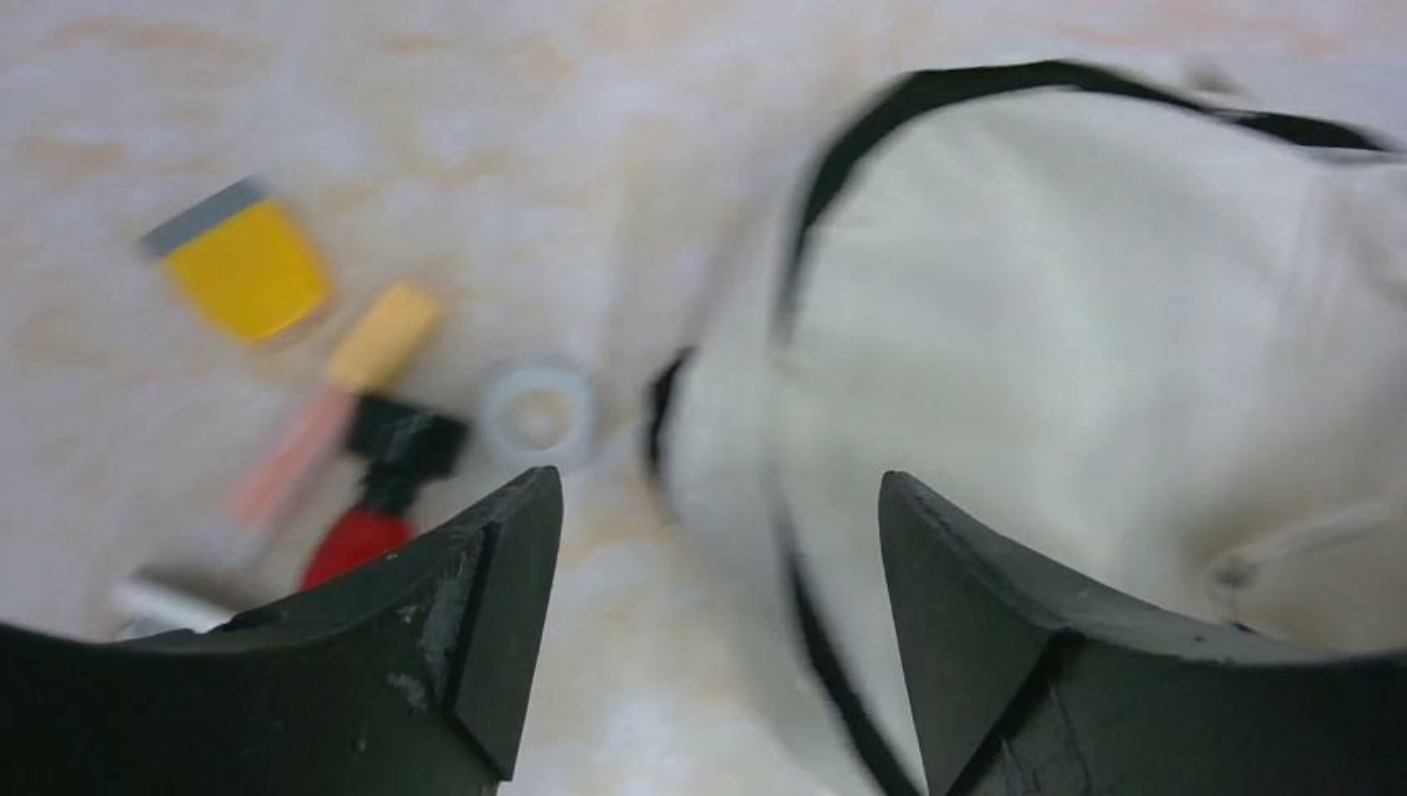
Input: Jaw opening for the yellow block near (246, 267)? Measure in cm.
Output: 5.5 cm
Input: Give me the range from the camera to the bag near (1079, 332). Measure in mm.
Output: 261 mm
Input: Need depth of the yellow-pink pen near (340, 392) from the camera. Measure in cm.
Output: 25.5 cm
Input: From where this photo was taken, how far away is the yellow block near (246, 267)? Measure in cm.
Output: 24.8 cm
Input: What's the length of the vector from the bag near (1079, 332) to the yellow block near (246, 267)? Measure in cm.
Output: 29.8 cm
